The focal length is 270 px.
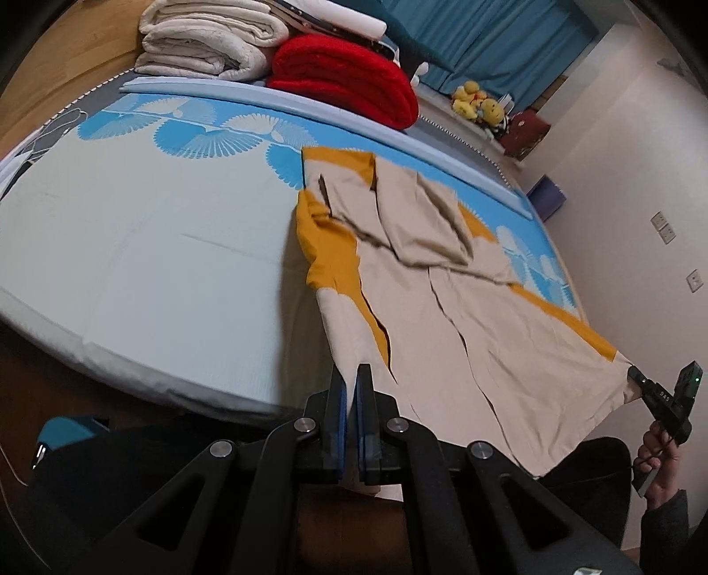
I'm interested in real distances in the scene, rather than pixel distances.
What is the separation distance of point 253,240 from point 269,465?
385mm

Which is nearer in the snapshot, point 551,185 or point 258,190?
point 258,190

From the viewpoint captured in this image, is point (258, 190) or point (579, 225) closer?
point (258, 190)

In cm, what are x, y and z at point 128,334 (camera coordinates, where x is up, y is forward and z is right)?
(-4.3, 24.6, -27.2)

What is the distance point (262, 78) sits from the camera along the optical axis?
714 millimetres

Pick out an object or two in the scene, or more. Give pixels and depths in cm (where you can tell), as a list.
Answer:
- bed (155, 248): 31.1 cm
- red blanket (350, 84): 73.0 cm
- jacket (465, 319)

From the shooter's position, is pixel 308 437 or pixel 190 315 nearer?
pixel 308 437

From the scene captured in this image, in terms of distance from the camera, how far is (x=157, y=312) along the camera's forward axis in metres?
0.28

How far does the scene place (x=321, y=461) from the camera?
6.2cm

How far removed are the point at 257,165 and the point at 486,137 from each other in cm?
148.2

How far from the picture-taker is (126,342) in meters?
0.24

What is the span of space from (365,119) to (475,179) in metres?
0.53

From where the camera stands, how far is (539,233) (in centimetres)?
109.4

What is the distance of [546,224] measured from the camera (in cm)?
140.2

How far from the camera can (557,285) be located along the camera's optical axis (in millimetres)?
907

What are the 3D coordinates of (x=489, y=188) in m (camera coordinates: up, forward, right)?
(0.491, 1.025, 0.605)

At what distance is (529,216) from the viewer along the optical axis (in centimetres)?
113.1

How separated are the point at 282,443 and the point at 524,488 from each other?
6.3 cm
